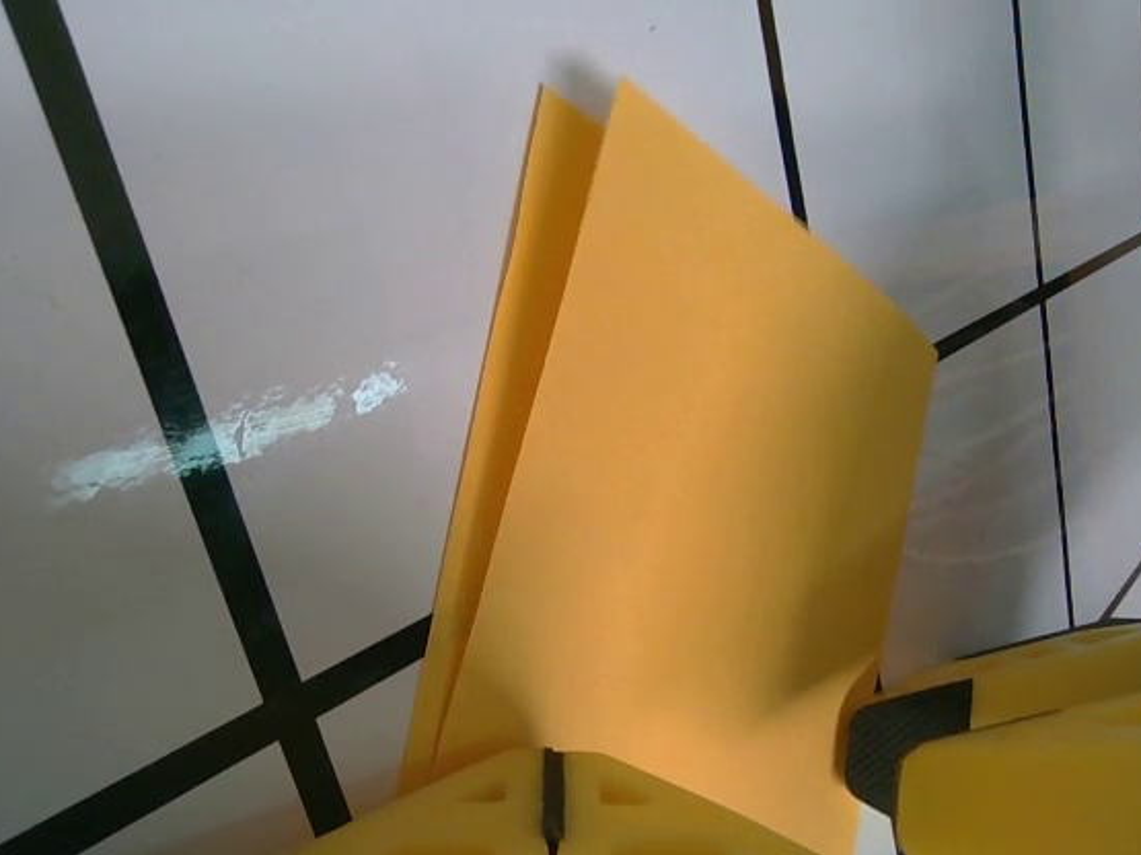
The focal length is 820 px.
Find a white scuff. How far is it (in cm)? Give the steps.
Location: (260, 422)
Edge pixels: (54, 491), (400, 378)
Span in the image = √((400 - 54)² + (491 - 378)²) = 364 px
True span ≈ 3.3 cm
Depth = focal length · true span / span in the image = 820 · 3.3 / 364 = 7.4 cm
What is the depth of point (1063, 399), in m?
0.208
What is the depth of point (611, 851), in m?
0.069
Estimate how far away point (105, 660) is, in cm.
6.7
